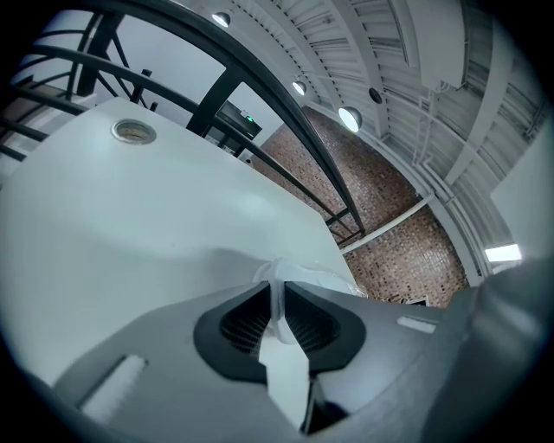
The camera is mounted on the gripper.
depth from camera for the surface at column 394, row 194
2.20m.
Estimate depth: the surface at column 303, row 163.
3.99m.
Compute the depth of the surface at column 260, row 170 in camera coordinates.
5.44m.
